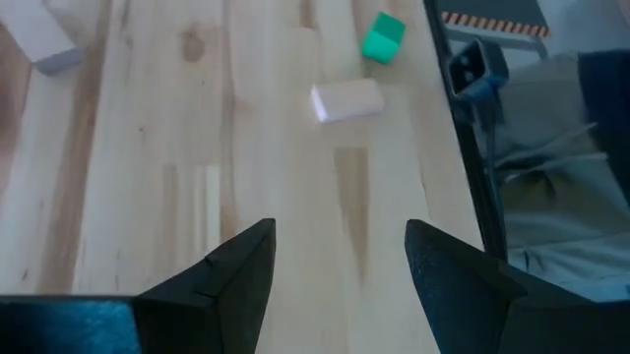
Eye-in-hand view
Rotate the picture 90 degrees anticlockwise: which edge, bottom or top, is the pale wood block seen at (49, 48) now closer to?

Bottom.

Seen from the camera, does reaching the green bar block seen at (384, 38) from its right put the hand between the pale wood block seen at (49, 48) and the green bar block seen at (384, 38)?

No.

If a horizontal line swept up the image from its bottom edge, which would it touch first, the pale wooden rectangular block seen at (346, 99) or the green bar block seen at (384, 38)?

The pale wooden rectangular block.

